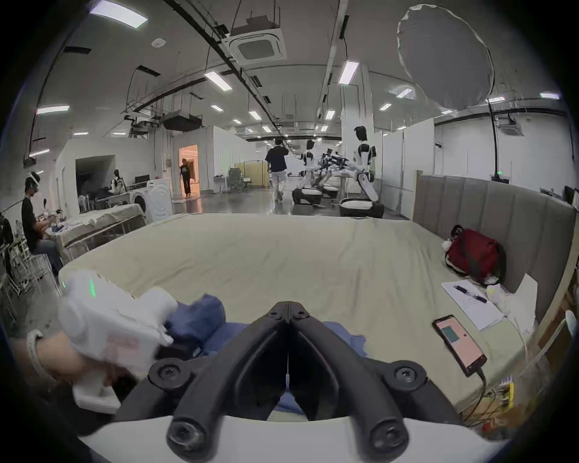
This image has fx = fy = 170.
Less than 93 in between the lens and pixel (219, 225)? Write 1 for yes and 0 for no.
1
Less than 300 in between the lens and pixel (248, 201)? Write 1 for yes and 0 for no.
1
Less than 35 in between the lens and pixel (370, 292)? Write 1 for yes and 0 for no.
1
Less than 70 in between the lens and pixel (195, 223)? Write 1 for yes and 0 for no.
1
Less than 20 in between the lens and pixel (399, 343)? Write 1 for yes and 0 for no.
1
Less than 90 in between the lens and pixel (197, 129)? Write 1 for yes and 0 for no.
0
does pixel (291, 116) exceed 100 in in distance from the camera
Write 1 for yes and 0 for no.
1
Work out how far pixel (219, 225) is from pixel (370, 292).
Approximately 34.9 in.
